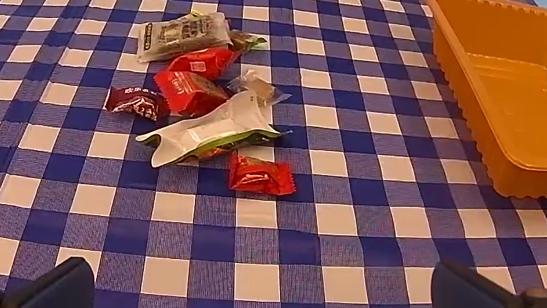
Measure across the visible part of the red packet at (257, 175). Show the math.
True size ≈ 4.9 cm
Edge pixels: (228, 170), (295, 183)
Size in the image = √((295 - 228)² + (183 - 170)²) = 68 px
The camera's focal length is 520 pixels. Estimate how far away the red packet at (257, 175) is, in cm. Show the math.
Distance = focal length × true size / size in the image = 520 × 4.9 / 68 = 37.5 cm
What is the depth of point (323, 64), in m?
0.506
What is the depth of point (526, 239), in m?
0.364
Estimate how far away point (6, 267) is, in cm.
29.4
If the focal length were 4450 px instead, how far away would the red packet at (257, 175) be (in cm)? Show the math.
Distance = focal length × true size / size in the image = 4450 × 4.9 / 68 = 320.7 cm
